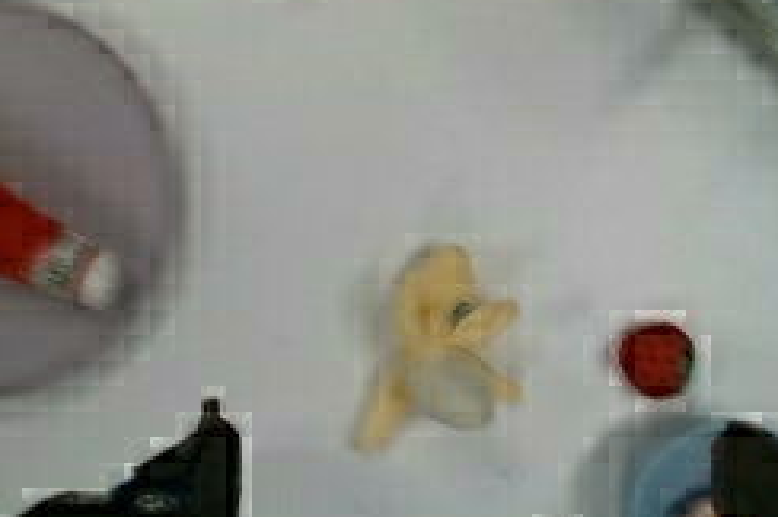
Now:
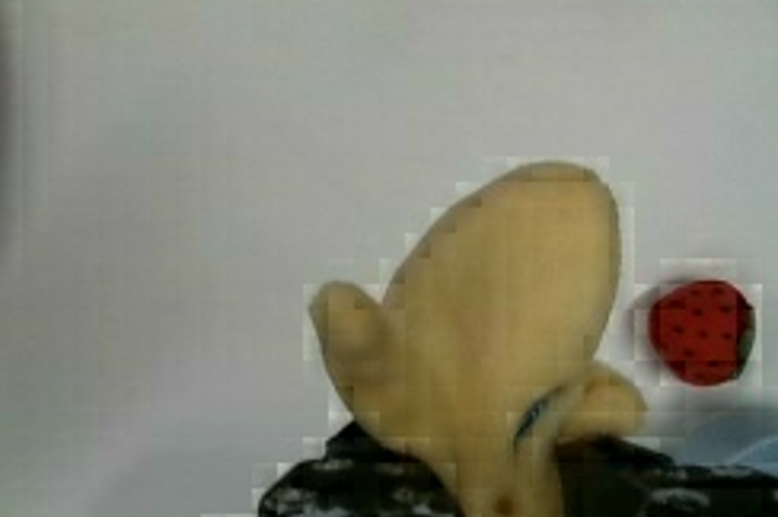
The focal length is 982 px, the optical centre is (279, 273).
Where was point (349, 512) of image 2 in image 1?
on the gripper
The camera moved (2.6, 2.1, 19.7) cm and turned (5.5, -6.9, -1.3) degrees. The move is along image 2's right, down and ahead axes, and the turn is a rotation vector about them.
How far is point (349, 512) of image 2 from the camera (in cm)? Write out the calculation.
Match in image 1: it moves with the camera, so can't triangulate
Depth by eye: about 12.2 cm
